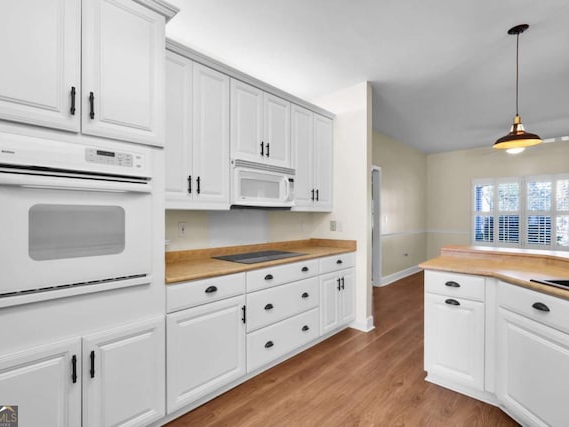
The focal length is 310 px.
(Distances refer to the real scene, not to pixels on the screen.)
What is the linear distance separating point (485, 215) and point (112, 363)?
7559mm

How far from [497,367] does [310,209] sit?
2.03m

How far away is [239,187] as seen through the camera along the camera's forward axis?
8.43 ft

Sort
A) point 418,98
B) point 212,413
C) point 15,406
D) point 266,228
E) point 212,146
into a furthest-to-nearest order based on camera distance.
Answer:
1. point 418,98
2. point 266,228
3. point 212,146
4. point 212,413
5. point 15,406

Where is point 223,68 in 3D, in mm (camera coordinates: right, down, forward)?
(-492, -1161, 2437)

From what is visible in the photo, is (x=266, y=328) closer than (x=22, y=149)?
No

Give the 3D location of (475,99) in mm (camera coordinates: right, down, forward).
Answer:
(2471, -1479, 4066)

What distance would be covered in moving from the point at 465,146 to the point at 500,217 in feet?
5.56

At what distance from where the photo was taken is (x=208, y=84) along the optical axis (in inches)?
92.8

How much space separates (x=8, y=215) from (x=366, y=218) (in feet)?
9.94

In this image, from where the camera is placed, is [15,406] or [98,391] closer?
[15,406]

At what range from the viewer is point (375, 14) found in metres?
2.30

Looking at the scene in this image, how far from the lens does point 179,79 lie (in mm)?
2162

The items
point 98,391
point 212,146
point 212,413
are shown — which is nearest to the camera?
point 98,391

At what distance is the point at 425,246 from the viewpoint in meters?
7.54

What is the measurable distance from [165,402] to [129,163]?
1.40 meters

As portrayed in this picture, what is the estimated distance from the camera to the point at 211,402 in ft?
6.85

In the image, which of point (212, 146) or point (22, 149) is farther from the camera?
point (212, 146)

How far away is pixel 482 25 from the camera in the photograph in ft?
8.06

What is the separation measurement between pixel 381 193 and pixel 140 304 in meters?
4.70

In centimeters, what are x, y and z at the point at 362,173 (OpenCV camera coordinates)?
(87, -45, 348)

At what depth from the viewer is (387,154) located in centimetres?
578

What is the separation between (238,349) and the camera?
87.9 inches
